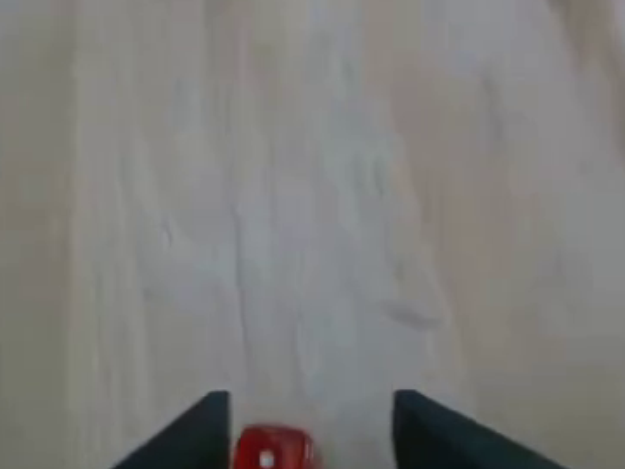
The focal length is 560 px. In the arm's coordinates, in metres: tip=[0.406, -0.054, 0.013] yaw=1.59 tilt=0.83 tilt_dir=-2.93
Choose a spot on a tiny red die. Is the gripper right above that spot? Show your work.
Tiny red die: pixel (272, 466)
Where the gripper would land: (317, 424)
Offset right in the picture: about -0.009 m
Offset up in the picture: about -0.009 m
Picture right, in the arm's axes = (cos(yaw), sin(yaw)) = (cos(1.59), sin(1.59)) = (-0.019, 1.000)
Picture up, in the arm's axes = (-sin(yaw), cos(yaw)) = (-1.000, -0.019)
Move = offset right * picture right + offset up * picture up = -0.009 * (-0.019, 1.000) + (-0.009) * (-1.000, -0.019) = (0.009, -0.009) m
Goal = tip + move = (0.406, -0.054) + (0.009, -0.009) = (0.415, -0.063) m
Distance to move = sqrt(0.009^2 + (-0.009)^2) = 0.013 m
Lined up (within 0.02 m)? 0.013 < 0.02, so yes
